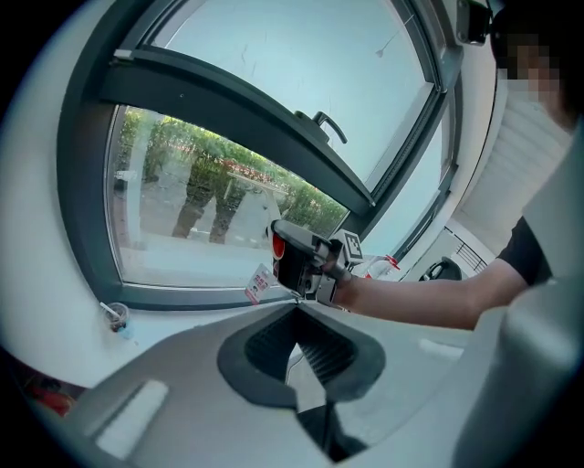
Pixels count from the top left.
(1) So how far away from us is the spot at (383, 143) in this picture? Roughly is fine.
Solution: The spot at (383, 143) lies at roughly 47 centimetres from the camera.
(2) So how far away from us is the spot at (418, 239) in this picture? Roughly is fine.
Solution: The spot at (418, 239) lies at roughly 217 centimetres from the camera.
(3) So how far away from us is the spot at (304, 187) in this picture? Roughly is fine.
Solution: The spot at (304, 187) lies at roughly 49 centimetres from the camera.
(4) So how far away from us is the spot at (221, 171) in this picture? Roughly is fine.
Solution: The spot at (221, 171) lies at roughly 33 centimetres from the camera.
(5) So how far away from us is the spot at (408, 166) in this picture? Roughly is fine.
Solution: The spot at (408, 166) lies at roughly 48 centimetres from the camera.
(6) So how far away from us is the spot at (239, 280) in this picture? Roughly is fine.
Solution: The spot at (239, 280) lies at roughly 63 centimetres from the camera.
